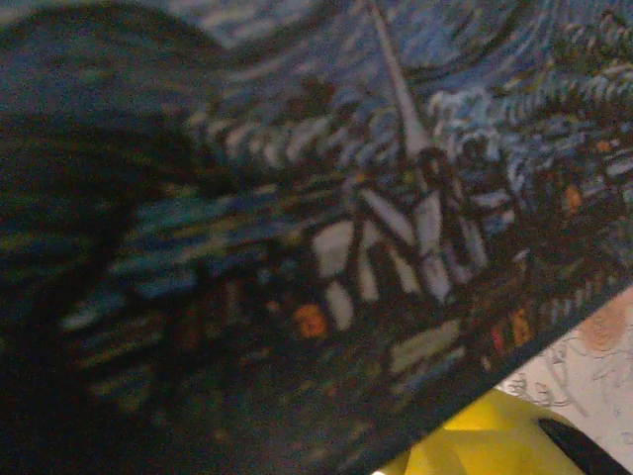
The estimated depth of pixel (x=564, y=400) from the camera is 15.8 centimetres.
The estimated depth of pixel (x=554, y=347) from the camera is 15.7 centimetres.
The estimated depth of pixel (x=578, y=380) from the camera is 16.3 centimetres.
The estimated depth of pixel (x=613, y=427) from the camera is 17.0 centimetres.
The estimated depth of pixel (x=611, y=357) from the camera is 17.4 centimetres.
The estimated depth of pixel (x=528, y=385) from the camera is 14.9 centimetres.
